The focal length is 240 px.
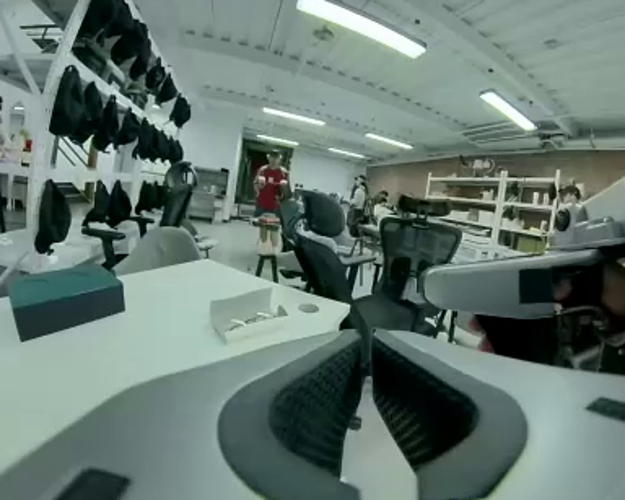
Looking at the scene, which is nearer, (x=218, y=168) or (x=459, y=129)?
(x=459, y=129)

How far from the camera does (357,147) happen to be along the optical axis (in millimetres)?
4583

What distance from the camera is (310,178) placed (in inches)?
192.21

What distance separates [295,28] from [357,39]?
2.434 feet

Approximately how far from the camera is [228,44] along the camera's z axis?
2.636 meters

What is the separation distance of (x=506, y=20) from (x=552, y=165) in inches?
116.91

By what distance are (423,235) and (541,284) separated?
147.2cm

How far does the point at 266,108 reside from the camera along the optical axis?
4336 millimetres

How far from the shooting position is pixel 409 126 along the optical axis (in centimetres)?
429.2

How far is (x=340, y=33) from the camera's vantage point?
2105 millimetres

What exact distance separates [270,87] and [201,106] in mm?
1686

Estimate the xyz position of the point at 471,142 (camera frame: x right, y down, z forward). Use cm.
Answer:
(301.9, -203.0, 379.6)

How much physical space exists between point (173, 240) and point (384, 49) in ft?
9.523

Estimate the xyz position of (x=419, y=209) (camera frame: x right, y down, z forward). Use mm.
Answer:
(638, -236, 1372)

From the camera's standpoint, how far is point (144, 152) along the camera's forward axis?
1.599m

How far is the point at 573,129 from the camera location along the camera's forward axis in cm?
225.5

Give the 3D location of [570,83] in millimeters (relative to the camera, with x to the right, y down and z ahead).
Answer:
(2973, -1880, 1483)

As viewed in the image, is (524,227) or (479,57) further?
(524,227)

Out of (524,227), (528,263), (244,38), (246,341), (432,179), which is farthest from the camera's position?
(432,179)

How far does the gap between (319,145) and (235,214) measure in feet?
7.666

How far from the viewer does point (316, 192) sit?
2.955 feet

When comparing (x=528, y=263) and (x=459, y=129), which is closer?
(x=528, y=263)

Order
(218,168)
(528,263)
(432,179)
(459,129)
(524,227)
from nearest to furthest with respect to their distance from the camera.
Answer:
(528,263)
(524,227)
(459,129)
(432,179)
(218,168)
